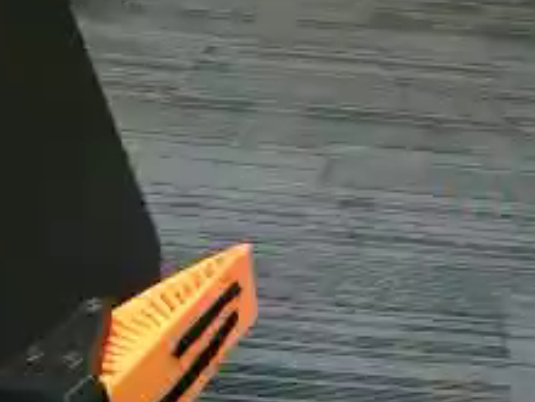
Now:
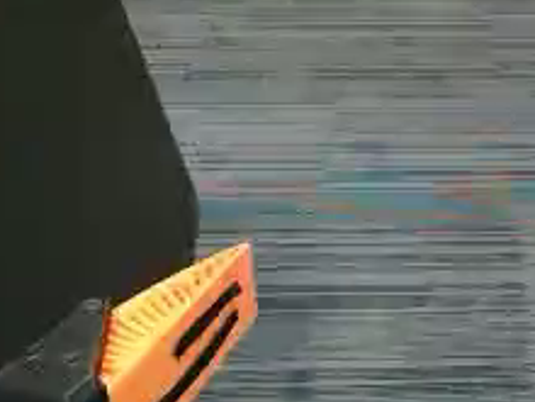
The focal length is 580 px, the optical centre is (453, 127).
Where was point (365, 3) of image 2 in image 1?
[372, 35]
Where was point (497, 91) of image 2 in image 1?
[501, 149]
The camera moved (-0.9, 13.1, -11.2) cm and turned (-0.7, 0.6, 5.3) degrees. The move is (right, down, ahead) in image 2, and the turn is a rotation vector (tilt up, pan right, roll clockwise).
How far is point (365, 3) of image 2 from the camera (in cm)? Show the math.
Match in image 1: (372, 35)
Lens distortion: small
Without the rotation = (372, 35) rotated by (0.7, -0.6, -5.3) degrees = (357, 36)
Shift in y = 36 − 3 = 33 px
Pixels from centre = 36 − 127 = -91 px
Depth = (focal length × move down − pixels from centre × move ahead) / shift = (580 × 13.1 − (-91) × (-11.2)) / 33 = (7598 − 1019.2) / 33 = 6578.8 / 33 = 199.4 cm
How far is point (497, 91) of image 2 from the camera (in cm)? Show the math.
Match in image 1: (501, 149)
Lens distortion: small
Without the rotation = (501, 149) rotated by (0.7, -0.6, -5.3) degrees = (496, 138)
Shift in y = 138 − 91 = 47 px
Pixels from centre = 138 − 127 = 11 px
Depth = (focal length × move down − pixels from centre × move ahead) / shift = (580 × 13.1 − 11 × (-11.2)) / 47 = (7598 − (-123.2)) / 47 = 7721.2 / 47 = 164.3 cm
